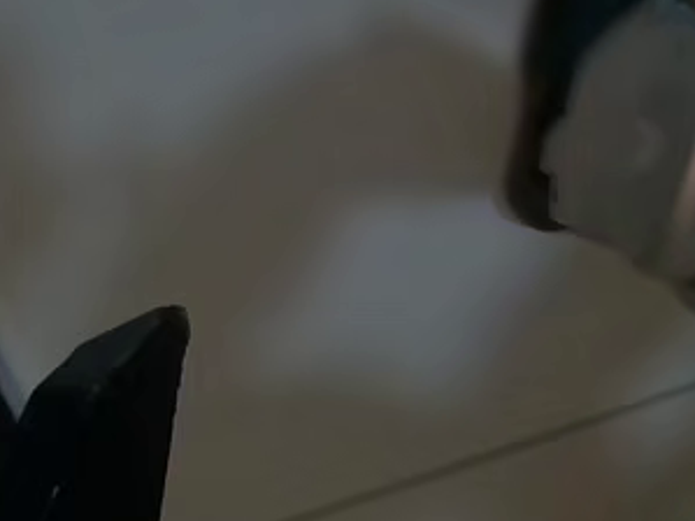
What distance separates point (328, 24) from the camera in mm? Answer: 592
What distance separates point (524, 236) from the camera in mm? Answer: 626
What distance separates point (575, 422) from the camera in mm? Answer: 668
What distance separates point (26, 475) from the camera in mm? Answer: 77
What distance separates point (294, 26) from the camera in mm? Answer: 594
What distance separates point (486, 247) from the camera in mm? Answer: 630
Judge whether point (117, 387) lies more than 200 mm away from the camera. Return a boolean. Answer: false
